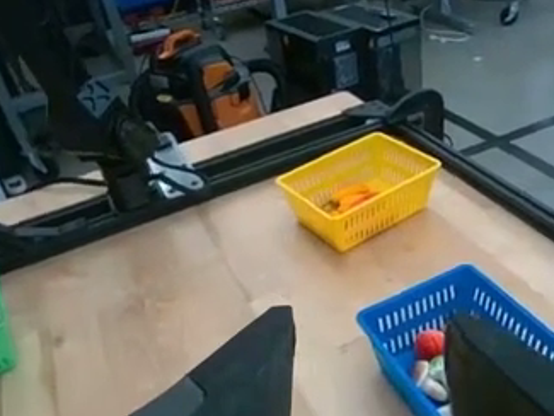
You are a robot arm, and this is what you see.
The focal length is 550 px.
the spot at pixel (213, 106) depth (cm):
218
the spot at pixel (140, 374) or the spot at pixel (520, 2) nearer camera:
spot at pixel (140, 374)
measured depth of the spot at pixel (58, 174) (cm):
264
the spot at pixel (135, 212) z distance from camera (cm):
70
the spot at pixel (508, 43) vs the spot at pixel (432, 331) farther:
spot at pixel (508, 43)
